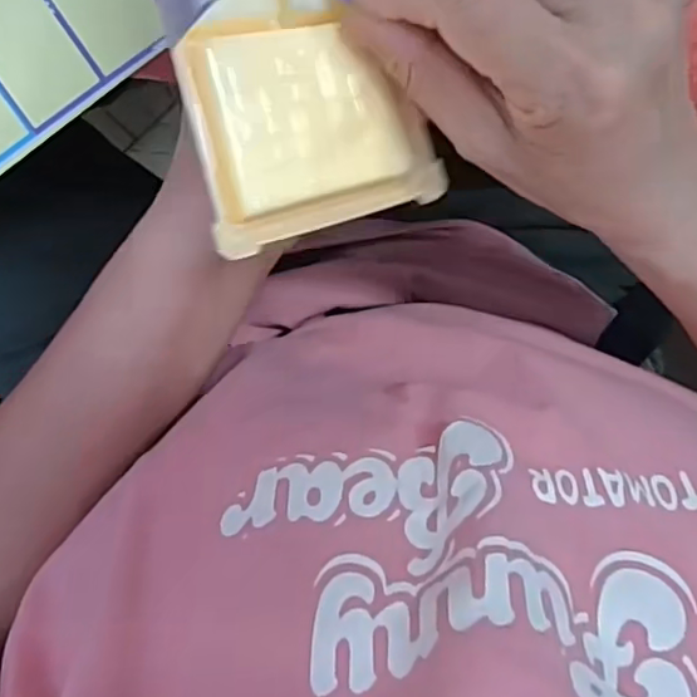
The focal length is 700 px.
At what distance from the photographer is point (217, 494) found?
0.223 m

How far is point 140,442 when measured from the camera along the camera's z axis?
25.7cm

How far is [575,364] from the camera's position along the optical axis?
0.904 feet

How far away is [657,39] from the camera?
0.549 feet

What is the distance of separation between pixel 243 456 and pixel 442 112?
123mm

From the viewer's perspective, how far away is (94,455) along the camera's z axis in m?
0.253

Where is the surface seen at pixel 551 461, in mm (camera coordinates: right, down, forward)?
(62, 30, 237)

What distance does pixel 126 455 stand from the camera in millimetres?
256

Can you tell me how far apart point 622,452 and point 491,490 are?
51 millimetres

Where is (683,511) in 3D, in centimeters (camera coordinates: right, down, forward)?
(9.7, 4.2, 22.9)

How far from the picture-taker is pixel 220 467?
9.06 inches

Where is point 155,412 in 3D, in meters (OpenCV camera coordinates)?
(-0.069, 0.019, 0.257)

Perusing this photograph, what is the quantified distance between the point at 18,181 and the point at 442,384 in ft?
0.785

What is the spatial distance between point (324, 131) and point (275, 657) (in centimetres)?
13.8

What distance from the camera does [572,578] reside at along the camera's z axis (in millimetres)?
212

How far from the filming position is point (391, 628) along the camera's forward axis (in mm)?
202
